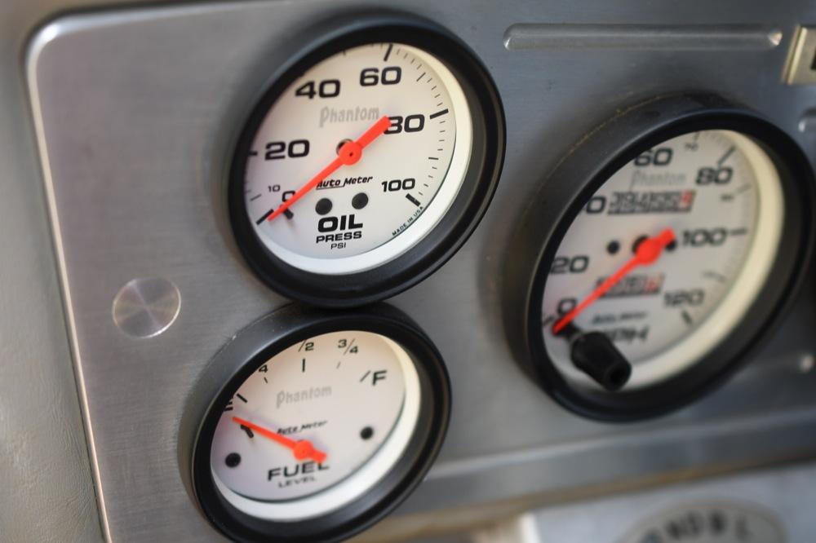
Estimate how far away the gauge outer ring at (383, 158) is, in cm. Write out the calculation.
Endpoints: (365, 12), (365, 304)
Physical size ≈ 6.8 cm
Size in the image = 304 - 12 = 292 px
Focal length ≈ 1440 px
Depth = focal length · physical size / size in the image = 1440 · 6.8 / 292 = 33.5 cm
